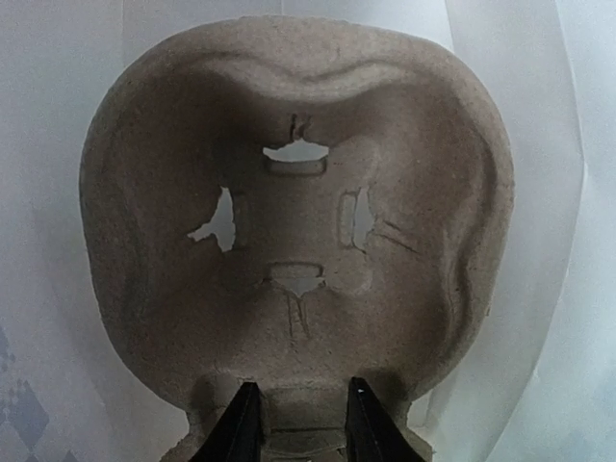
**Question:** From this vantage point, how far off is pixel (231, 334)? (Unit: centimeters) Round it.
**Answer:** 10

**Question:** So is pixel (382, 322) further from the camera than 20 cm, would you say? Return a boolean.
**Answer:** false

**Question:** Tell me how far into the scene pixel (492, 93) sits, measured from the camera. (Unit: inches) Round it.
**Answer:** 5

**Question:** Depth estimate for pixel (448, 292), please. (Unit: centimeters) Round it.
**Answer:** 9

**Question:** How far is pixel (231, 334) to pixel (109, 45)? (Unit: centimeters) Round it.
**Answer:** 15

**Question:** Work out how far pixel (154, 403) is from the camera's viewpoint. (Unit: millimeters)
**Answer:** 184

